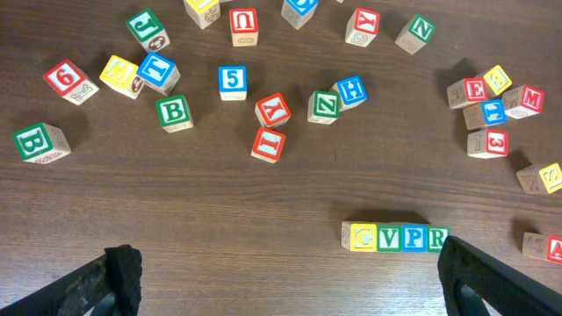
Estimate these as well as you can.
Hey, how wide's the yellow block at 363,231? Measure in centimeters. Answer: 2.9 cm
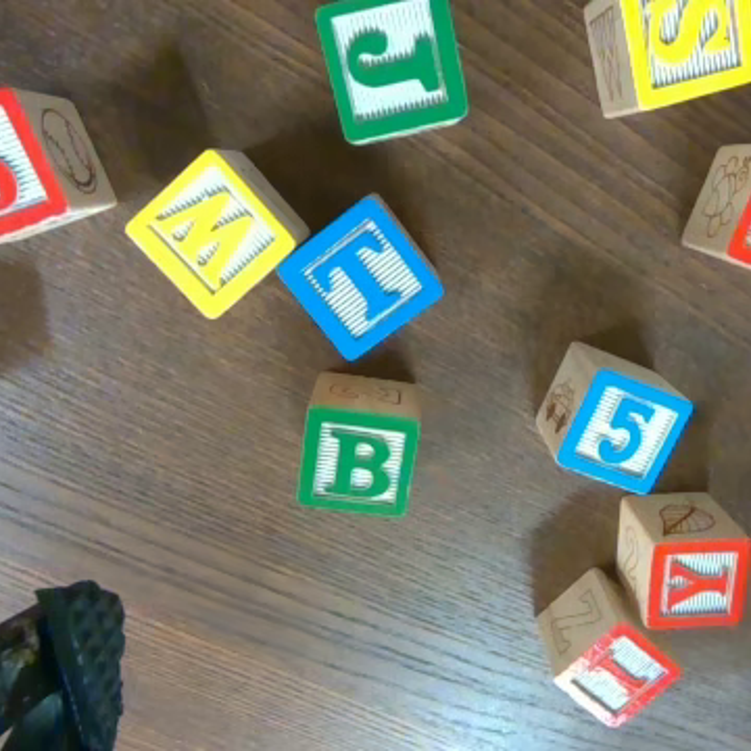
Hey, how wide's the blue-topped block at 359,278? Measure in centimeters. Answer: 3.1 cm
